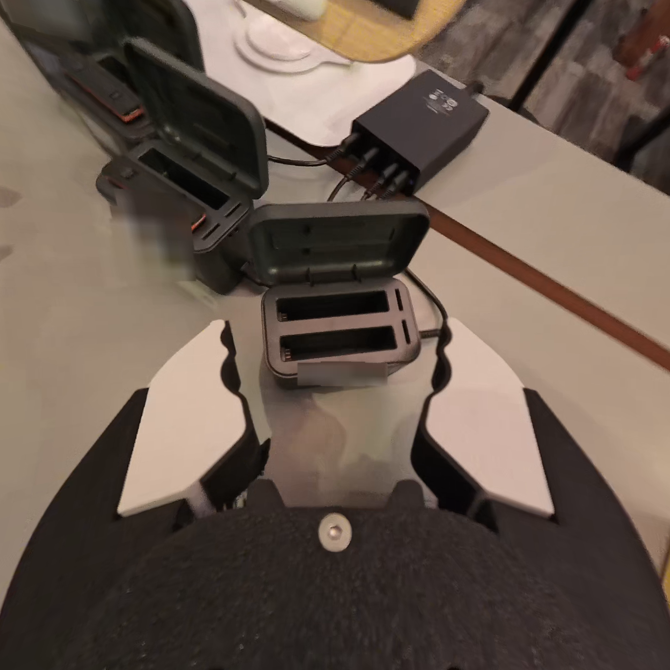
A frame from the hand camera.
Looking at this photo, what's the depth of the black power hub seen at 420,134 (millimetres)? 216 mm
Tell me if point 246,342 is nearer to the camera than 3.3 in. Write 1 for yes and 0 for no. 0
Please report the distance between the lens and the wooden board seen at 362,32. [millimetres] 133 mm
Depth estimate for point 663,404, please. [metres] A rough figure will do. 0.20 m
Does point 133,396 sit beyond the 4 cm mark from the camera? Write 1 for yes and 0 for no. 1
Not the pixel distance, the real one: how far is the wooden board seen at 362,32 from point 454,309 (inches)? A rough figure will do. 6 in
